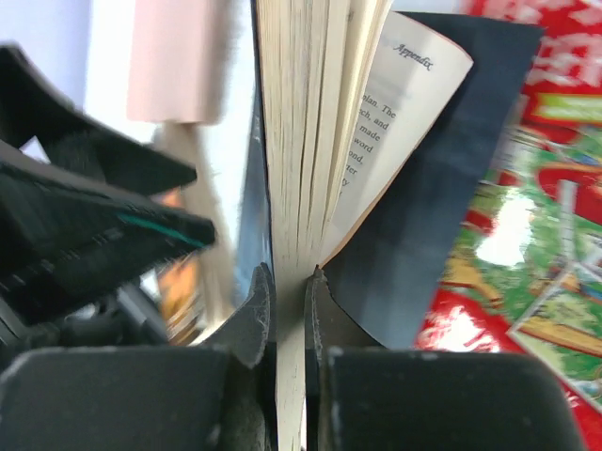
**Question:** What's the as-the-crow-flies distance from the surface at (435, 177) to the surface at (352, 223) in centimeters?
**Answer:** 4.5

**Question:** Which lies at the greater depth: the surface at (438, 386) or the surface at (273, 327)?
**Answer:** surface at (273, 327)

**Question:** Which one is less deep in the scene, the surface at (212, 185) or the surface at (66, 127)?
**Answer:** surface at (66, 127)

